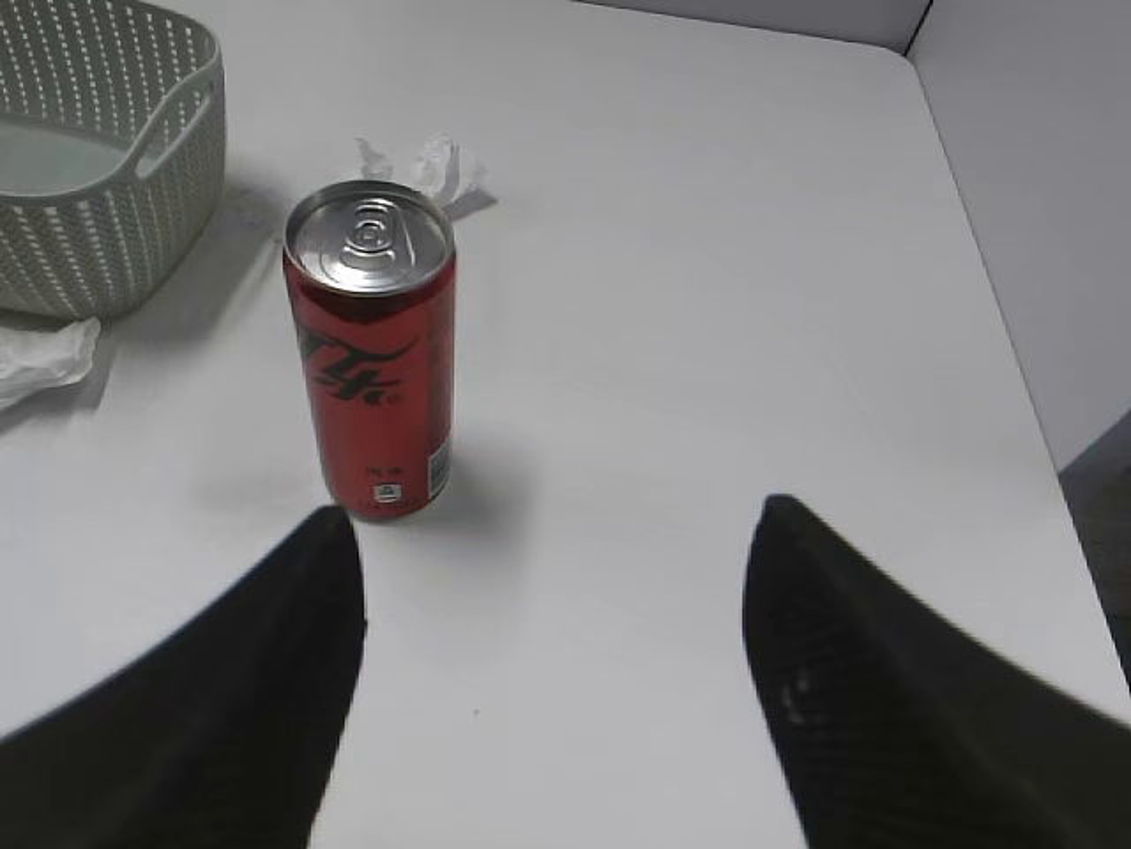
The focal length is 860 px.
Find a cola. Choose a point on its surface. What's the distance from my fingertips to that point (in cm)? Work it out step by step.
Where the fingertips would meet: pixel (561, 574), depth ≈ 12.1 cm
Cola: pixel (371, 351), depth ≈ 29.0 cm
Forward = object depth - fingertip depth = 29.0 - 12.1 = 16.9 cm
Right of the fingertips ≈ -6.5 cm
Down from the fingertips ≈ -3.9 cm
Distance = √(forward² + right² + down²) = √(16.9² + (-6.5)² + (-3.9)²) = 18.5 cm
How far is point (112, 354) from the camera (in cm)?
42.1
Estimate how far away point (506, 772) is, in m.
0.32
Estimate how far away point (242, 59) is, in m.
0.59
